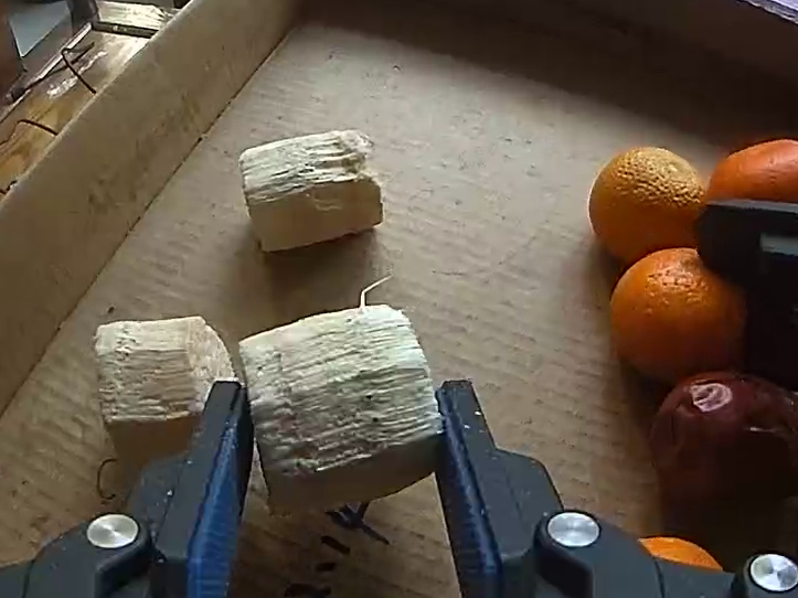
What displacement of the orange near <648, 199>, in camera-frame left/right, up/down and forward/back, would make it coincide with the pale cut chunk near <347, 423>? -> Left 75 mm / down 38 mm / back 50 mm.
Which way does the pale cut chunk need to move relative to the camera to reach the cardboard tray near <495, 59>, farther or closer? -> Farther.
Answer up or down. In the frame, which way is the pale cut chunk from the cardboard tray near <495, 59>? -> Down.
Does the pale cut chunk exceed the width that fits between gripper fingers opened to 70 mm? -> No.
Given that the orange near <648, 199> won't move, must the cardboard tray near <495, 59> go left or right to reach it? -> Right.
